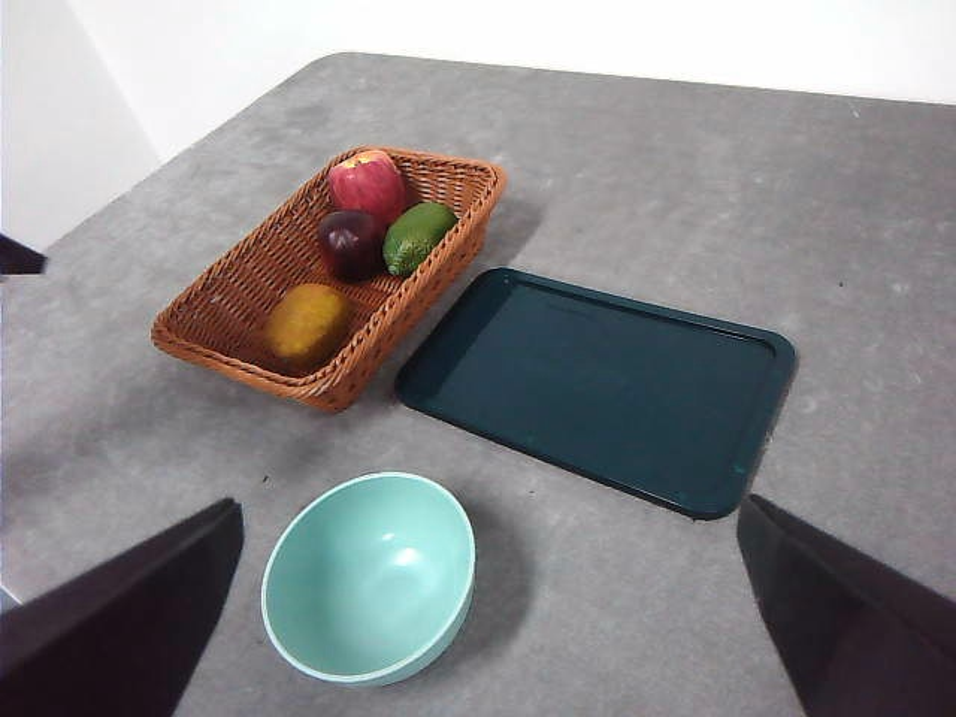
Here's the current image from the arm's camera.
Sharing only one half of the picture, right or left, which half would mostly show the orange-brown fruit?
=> Left.
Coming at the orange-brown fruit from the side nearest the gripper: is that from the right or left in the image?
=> Right.
